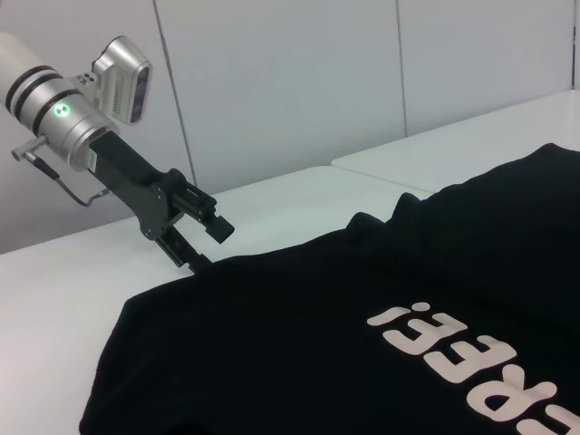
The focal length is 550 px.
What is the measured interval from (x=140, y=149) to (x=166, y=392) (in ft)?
1.802

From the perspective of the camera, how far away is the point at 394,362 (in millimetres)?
353

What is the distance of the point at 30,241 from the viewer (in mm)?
803

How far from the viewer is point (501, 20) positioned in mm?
1038

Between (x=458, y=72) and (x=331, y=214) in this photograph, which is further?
(x=458, y=72)

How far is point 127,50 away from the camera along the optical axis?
1.760ft

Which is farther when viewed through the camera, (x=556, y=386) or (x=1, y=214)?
(x=1, y=214)

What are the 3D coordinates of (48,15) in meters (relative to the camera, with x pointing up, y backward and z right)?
(0.270, -0.737, -0.329)

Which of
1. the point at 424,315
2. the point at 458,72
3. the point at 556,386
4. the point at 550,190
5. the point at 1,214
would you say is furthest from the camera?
the point at 458,72

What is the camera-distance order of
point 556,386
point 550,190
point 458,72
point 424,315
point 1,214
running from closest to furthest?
1. point 556,386
2. point 424,315
3. point 550,190
4. point 1,214
5. point 458,72

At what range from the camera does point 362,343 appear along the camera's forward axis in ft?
1.240

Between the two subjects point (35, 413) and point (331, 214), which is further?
point (331, 214)

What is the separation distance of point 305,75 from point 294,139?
106mm

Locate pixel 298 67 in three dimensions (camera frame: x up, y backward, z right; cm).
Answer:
(24.9, -90.3, 0.4)

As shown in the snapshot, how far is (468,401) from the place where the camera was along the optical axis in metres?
0.306

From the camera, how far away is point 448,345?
361 millimetres

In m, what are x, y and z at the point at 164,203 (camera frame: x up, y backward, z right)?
(0.014, -0.497, -0.119)

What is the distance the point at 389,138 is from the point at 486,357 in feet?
2.341

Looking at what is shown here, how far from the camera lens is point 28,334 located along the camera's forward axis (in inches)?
18.91

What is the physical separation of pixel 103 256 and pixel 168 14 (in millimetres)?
377

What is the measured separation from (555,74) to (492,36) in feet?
0.621

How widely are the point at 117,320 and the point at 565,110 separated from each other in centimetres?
87.4

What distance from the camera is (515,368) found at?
0.328 meters
